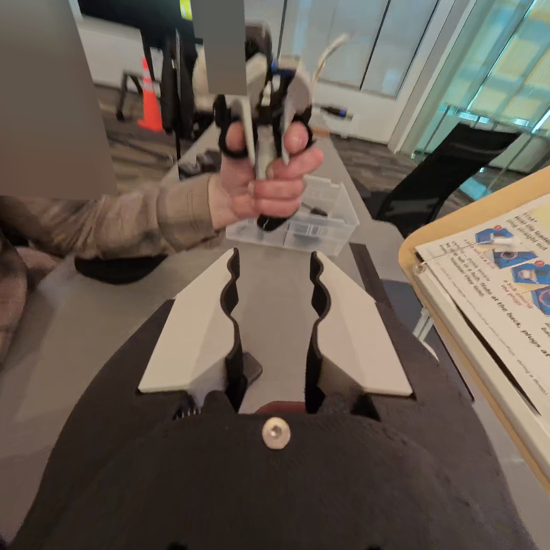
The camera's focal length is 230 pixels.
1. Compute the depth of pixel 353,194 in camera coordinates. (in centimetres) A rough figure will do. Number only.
92
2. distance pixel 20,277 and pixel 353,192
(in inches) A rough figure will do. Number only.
38
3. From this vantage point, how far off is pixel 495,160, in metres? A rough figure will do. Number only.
4.48
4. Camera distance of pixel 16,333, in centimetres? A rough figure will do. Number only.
31
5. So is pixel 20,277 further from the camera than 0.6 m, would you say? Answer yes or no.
No
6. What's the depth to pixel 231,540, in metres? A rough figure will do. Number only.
0.04
